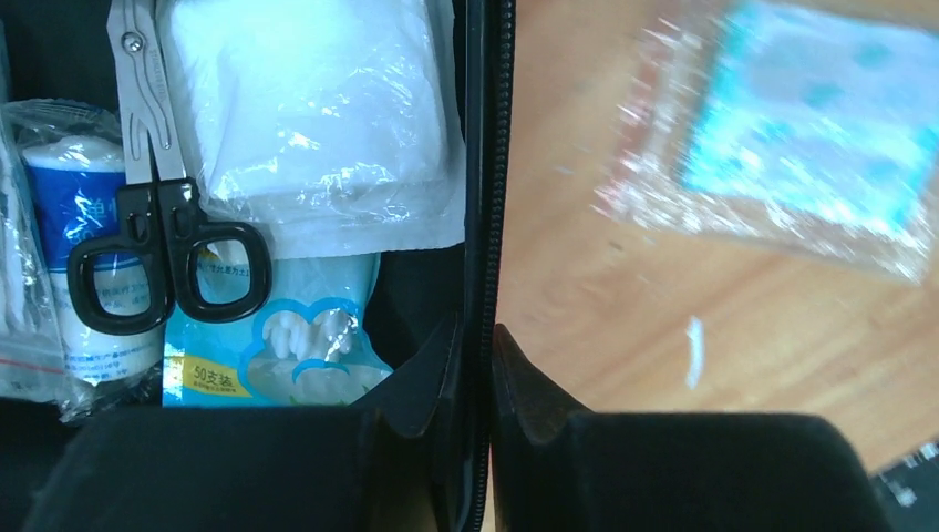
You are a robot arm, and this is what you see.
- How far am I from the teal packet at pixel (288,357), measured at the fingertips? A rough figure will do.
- 6 cm.
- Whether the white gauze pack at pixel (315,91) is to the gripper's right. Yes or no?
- No.
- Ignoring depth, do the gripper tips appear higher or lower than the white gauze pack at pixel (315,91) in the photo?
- Lower.
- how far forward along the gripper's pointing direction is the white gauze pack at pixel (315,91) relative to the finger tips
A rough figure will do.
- 4 cm.
